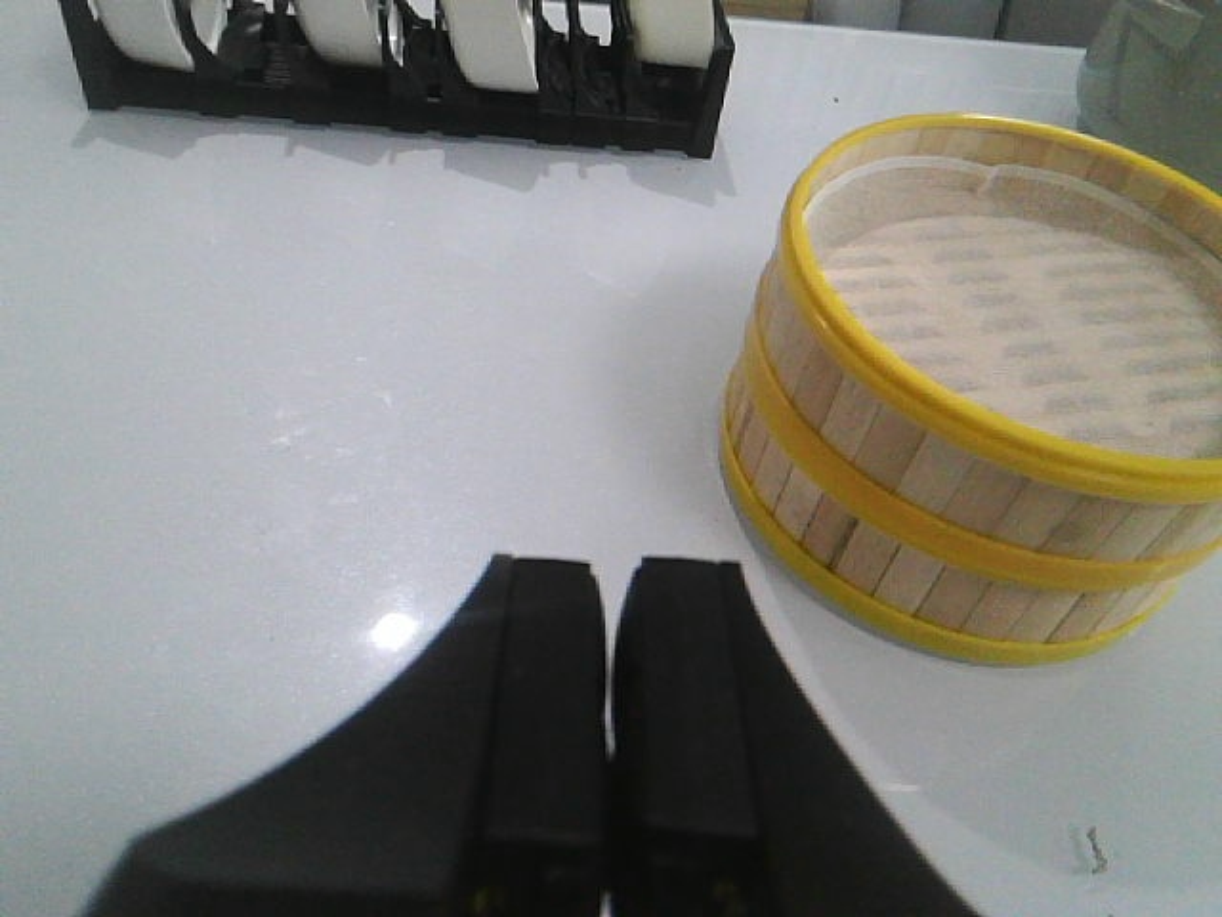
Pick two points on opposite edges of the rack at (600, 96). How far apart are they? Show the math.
Physical size ≈ 40.4 cm
Edge pixels: (81, 79), (728, 79)
Apparent size = 728 − 81 = 647 px
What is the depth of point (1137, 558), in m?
0.339
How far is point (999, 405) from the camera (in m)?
0.366
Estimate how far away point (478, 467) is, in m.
0.432
